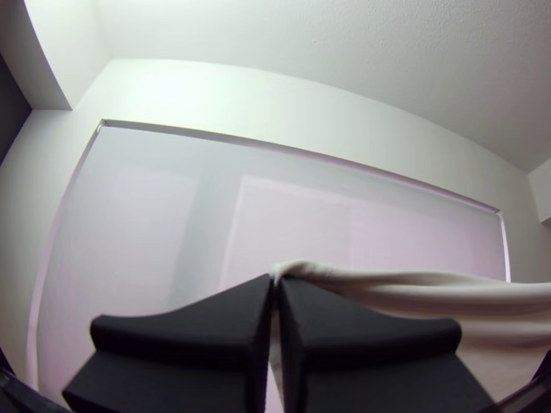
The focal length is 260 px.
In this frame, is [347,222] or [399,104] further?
[399,104]

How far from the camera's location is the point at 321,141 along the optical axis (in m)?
0.92

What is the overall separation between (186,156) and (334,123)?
0.56m

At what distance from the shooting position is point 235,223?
2.571 feet

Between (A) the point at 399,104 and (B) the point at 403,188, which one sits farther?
(A) the point at 399,104

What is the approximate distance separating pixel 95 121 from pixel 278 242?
897mm

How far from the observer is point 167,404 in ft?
0.10

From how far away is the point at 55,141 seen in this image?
0.82m

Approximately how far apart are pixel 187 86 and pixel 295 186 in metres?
0.63

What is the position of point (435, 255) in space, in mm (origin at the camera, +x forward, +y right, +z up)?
(811, 575, -172)

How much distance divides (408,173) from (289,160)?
46.1cm

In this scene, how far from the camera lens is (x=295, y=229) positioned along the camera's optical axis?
79.6cm

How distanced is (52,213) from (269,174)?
2.695 ft

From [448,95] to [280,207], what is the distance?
0.88 metres

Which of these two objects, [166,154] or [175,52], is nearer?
[166,154]

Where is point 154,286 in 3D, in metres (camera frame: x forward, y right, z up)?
(0.684, -0.351, -0.231)

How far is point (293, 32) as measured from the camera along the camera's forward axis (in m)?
0.84

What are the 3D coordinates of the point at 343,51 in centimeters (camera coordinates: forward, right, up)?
(86.9, 26.1, 59.8)

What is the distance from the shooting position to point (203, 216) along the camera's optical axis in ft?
2.57

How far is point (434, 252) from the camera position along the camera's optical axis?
0.81 meters

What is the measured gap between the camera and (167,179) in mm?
817
